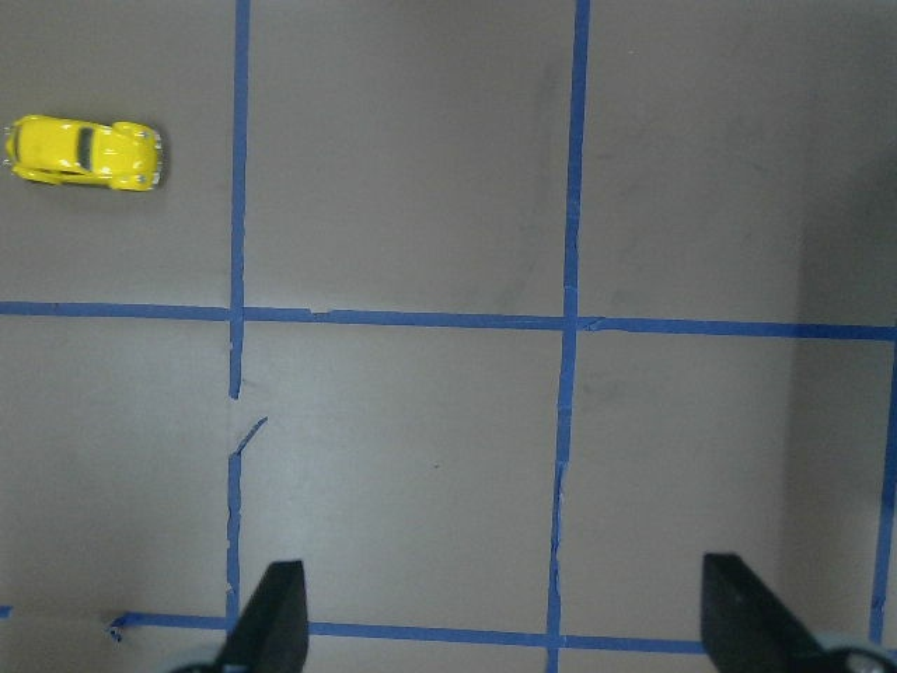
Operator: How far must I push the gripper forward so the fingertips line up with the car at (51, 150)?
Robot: The car at (51, 150) is 303 millimeters ahead.
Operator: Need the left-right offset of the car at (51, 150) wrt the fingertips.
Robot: Estimate: 290 millimeters left.
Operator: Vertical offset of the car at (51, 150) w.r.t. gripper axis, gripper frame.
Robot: Shift 160 millimeters up to line up.
